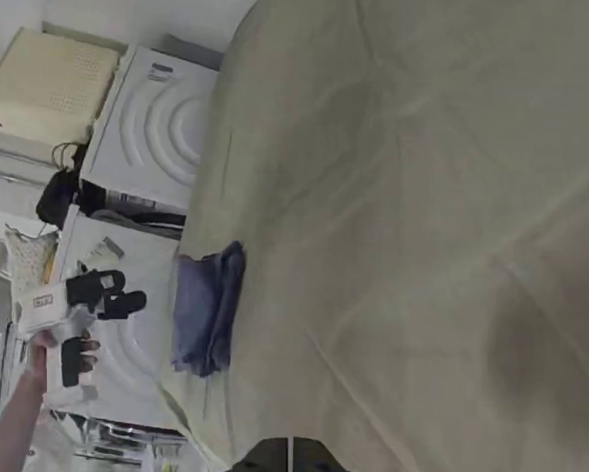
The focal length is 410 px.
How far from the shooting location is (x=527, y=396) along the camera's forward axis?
128 mm

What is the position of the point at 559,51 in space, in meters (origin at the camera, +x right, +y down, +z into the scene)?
(0.119, -0.086, 0.147)

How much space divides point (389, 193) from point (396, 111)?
0.198ft

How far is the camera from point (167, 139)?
4.056 feet

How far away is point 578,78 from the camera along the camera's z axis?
137 mm

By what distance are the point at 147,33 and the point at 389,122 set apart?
146.6 centimetres

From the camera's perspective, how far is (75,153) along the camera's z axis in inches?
51.21

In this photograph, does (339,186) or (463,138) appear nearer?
(463,138)

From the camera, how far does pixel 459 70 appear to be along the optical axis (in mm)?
210

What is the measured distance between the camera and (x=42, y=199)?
1.172 meters

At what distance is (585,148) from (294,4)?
0.618m

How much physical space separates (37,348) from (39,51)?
1.255 meters

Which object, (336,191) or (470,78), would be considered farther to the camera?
(336,191)

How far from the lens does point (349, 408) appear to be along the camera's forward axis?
227 millimetres

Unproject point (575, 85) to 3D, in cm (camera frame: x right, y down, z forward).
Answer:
(11.8, -6.6, 13.8)

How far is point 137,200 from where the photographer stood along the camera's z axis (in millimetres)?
1175

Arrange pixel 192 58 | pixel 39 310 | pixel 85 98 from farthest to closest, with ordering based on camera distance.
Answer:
pixel 192 58 → pixel 85 98 → pixel 39 310

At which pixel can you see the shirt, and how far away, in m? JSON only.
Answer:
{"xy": [208, 305], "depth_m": 0.490}
